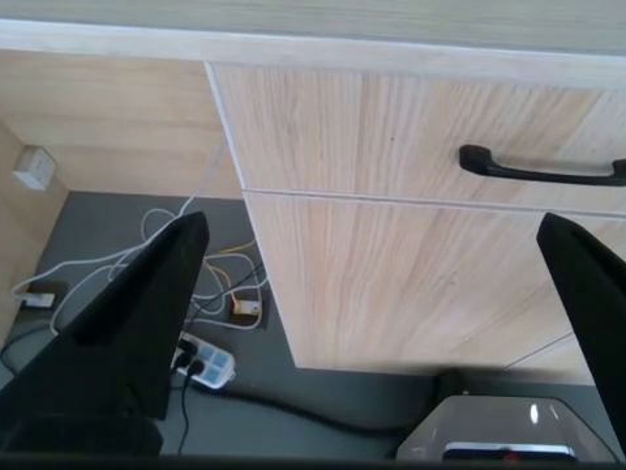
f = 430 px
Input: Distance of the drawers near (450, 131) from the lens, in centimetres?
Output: roughly 27.2 centimetres
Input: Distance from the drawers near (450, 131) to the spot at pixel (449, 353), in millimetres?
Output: roughly 596 millimetres
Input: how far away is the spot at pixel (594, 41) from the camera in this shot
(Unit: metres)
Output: roughly 0.215 metres
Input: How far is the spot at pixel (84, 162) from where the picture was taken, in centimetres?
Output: roughly 110.9 centimetres
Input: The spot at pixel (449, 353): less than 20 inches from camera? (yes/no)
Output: no
